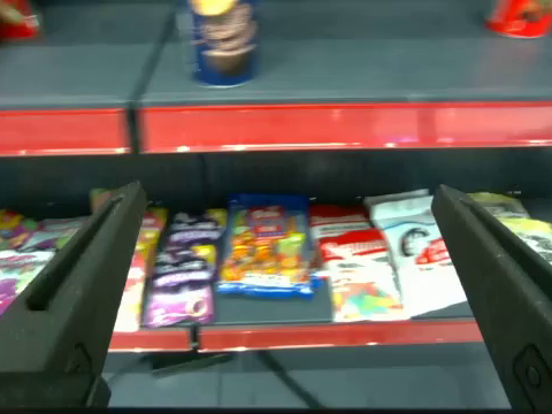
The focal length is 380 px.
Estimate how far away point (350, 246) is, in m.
0.69
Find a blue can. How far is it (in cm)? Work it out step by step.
Location: (219, 27)
Opposite edges: (186, 43), (255, 43)
Apparent size = 255 - 186 = 69 px
True size ≈ 6.1 cm
Depth = focal length × true size / apparent size = 380 × 6.1 / 69 = 33.6 cm
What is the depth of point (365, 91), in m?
0.34
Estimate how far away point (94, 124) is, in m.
0.33
